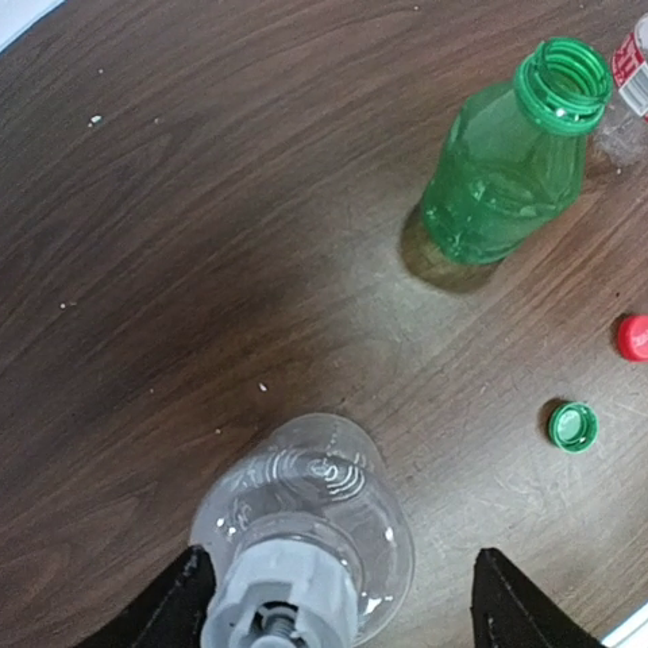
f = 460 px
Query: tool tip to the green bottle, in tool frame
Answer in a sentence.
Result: Expressed in the hand's own frame, the displacement to the green bottle is 60 mm to the right, 81 mm up and 97 mm forward.
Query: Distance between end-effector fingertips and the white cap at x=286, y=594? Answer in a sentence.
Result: Measured at the fingertips, my distance to the white cap at x=286, y=594 is 17 mm.
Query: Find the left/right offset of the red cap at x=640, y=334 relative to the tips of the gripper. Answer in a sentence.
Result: The lateral move that lines the hand up with the red cap at x=640, y=334 is 187 mm to the right.
